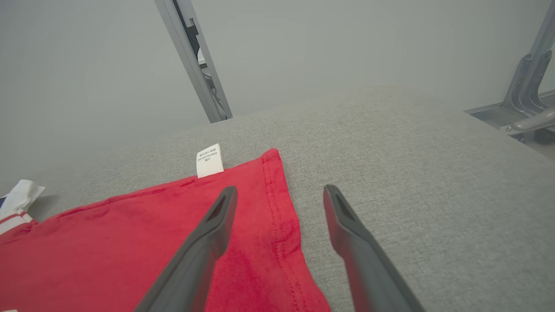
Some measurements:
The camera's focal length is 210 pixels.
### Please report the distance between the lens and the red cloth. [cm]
16.0

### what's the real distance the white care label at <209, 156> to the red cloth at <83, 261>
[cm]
12.9

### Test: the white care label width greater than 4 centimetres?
No.

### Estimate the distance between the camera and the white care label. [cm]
21.0

